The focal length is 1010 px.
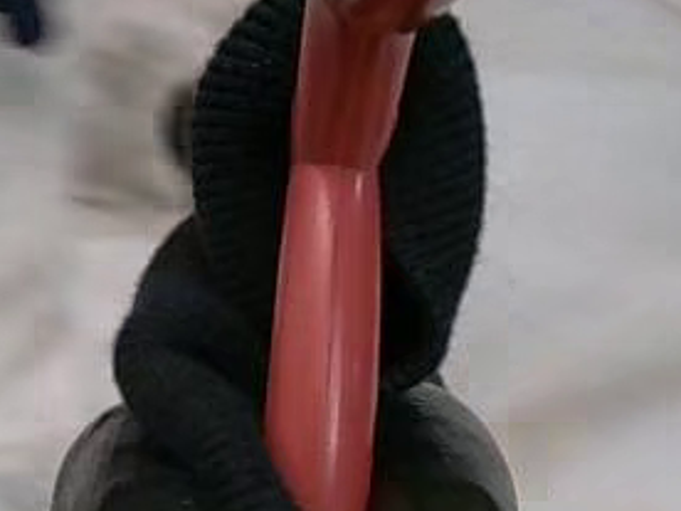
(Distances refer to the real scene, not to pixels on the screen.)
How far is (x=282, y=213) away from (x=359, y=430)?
19 millimetres

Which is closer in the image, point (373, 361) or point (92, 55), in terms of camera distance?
point (373, 361)

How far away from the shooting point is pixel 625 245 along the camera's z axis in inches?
34.12

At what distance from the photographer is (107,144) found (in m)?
0.92

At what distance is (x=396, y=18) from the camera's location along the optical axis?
66mm

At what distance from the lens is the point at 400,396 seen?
0.08 m

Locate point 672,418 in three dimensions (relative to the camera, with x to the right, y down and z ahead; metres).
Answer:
(0.258, 0.130, 0.811)

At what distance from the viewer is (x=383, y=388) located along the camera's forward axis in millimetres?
83

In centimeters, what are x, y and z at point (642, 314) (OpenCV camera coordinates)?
(24.1, 5.0, 84.3)

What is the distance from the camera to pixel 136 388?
7.7cm

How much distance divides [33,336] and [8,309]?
1.47 inches

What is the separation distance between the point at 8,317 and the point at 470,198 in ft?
2.61

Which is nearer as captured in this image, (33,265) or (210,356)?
(210,356)

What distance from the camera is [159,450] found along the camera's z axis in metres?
0.07

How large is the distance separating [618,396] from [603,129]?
24.1 centimetres

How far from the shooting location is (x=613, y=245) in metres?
0.87

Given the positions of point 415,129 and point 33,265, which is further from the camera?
point 33,265
